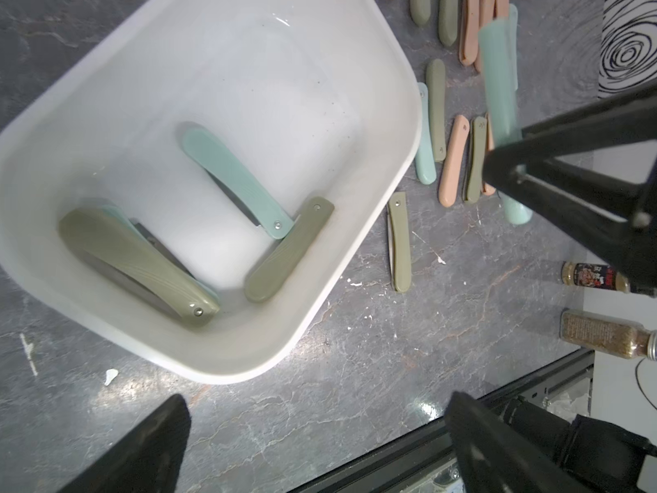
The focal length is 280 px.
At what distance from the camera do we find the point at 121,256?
158mm

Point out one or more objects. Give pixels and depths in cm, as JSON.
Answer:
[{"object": "teal fruit knife", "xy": [499, 85], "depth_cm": 13.1}]

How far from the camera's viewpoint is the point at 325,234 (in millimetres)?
228

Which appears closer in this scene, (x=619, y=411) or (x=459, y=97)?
(x=459, y=97)

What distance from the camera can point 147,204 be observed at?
18.0cm

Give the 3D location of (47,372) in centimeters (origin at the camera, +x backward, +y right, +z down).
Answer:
(-16.0, -17.3, 7.2)

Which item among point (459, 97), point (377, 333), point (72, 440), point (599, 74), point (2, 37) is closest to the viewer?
point (2, 37)

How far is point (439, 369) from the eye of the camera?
346mm

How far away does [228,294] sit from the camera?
0.693 ft

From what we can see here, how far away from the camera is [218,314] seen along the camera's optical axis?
207mm

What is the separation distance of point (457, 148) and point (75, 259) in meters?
0.359

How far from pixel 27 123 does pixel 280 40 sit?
17.7cm

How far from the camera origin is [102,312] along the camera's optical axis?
128 mm

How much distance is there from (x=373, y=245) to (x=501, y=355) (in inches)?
11.33

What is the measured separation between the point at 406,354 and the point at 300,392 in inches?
5.21

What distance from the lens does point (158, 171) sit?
0.597ft

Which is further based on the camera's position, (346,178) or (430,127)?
(430,127)

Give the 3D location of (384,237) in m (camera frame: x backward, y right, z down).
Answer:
(-0.291, 0.058, -0.008)
